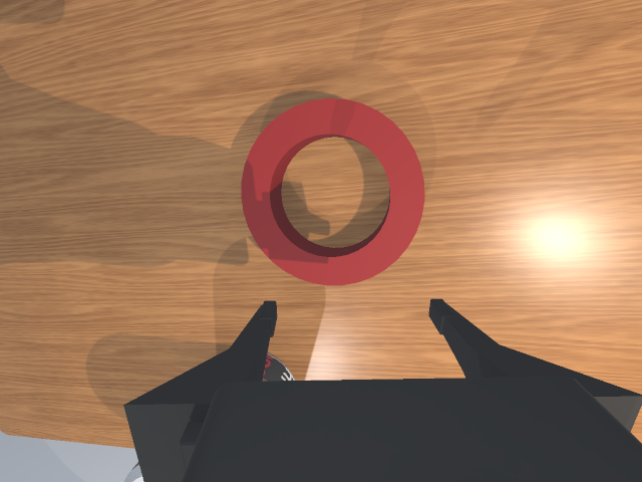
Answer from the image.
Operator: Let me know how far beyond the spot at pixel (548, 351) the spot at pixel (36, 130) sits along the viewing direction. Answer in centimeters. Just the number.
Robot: 3.8
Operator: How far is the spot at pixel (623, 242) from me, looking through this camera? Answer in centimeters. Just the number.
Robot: 19.6
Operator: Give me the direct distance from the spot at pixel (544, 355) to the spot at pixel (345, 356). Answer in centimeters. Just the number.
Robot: 13.7
